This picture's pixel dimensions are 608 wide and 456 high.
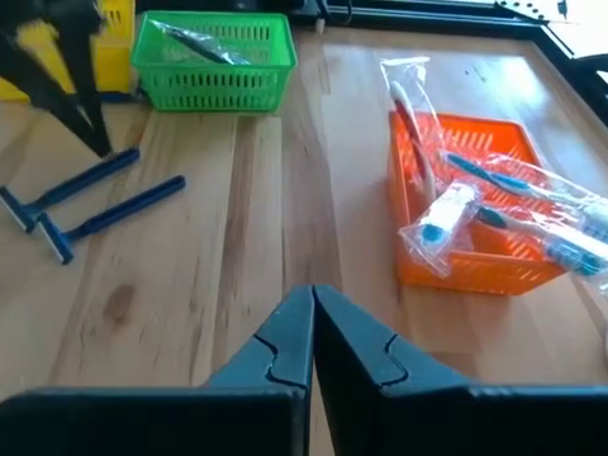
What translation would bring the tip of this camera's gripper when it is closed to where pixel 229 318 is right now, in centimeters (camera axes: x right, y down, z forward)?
(-5.3, 4.2, 16.1)

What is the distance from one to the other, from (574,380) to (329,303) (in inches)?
10.24

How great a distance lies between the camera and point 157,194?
0.329 metres

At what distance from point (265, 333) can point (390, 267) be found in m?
0.250

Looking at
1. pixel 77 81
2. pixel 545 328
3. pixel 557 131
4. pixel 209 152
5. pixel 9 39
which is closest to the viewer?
pixel 9 39

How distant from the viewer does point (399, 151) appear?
315 millimetres

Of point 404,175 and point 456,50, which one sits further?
point 456,50

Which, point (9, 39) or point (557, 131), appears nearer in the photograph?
point (9, 39)

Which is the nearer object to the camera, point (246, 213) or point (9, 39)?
point (9, 39)

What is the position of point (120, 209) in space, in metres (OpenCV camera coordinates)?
(-0.145, -0.015, 0.314)

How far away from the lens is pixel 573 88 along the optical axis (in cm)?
53.0

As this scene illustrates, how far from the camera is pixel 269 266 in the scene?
302 millimetres

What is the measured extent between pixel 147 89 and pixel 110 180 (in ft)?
0.342

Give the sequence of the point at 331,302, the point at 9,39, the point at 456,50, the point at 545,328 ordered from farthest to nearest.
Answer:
the point at 456,50 > the point at 545,328 > the point at 9,39 > the point at 331,302

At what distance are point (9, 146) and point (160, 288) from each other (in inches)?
8.51

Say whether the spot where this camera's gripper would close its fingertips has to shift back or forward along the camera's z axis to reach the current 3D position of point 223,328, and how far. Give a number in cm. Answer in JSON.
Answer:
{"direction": "forward", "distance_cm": 15.6}

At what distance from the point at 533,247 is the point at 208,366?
0.222 metres

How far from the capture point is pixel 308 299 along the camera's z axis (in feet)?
0.305

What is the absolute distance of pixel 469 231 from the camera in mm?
316

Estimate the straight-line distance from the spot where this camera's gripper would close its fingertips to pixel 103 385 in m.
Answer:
0.188

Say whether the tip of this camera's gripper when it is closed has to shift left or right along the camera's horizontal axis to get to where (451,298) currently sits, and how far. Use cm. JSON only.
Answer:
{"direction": "right", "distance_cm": 10.2}

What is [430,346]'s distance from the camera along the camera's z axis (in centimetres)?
27.6

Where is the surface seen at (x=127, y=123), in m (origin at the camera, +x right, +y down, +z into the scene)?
(-0.174, -0.103, 0.392)

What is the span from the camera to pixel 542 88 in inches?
20.65

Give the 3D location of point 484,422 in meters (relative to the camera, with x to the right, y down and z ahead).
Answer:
(0.015, 0.016, 0.035)

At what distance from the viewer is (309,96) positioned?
0.456 m

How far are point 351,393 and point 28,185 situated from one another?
35.3 centimetres
